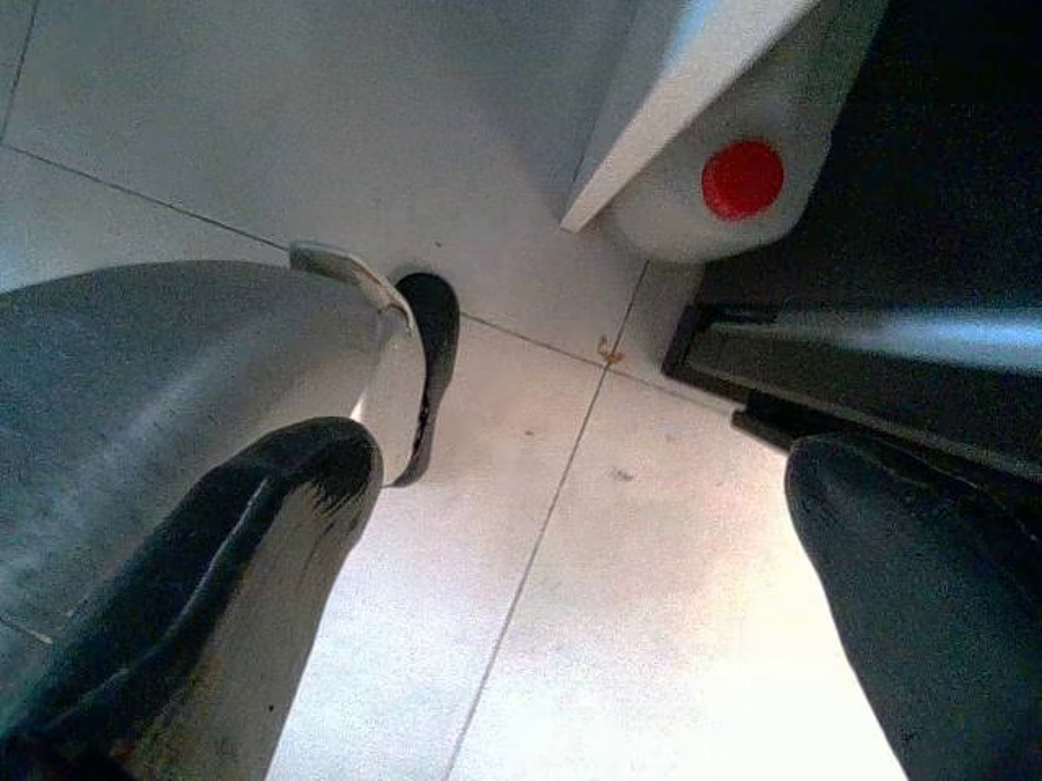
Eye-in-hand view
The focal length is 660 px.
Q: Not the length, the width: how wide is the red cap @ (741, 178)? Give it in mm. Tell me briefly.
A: The physical width of the red cap @ (741, 178) comes out to 51mm.
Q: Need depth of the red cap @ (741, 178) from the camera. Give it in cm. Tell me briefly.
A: The depth of the red cap @ (741, 178) is 40.2cm.
